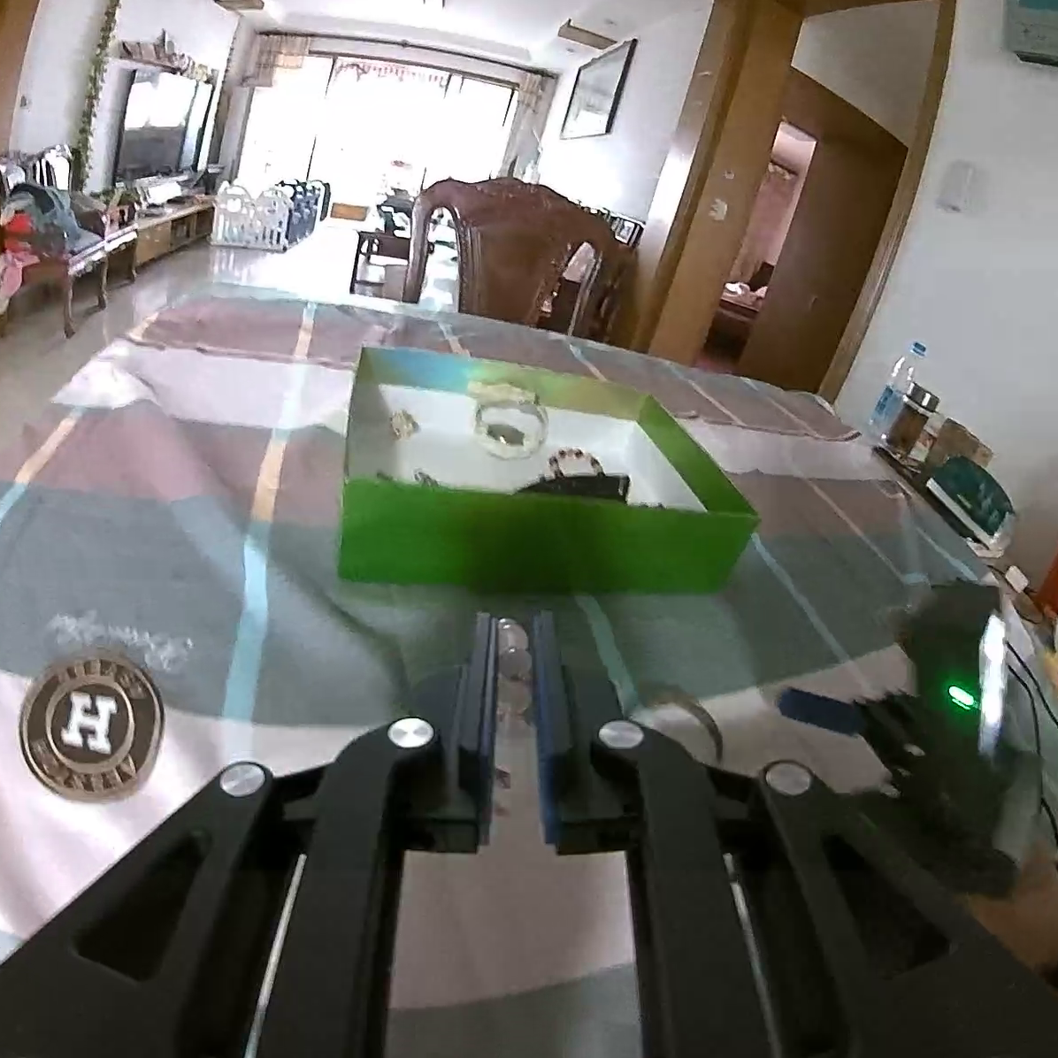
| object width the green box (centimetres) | 29 |
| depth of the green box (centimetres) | 29 |
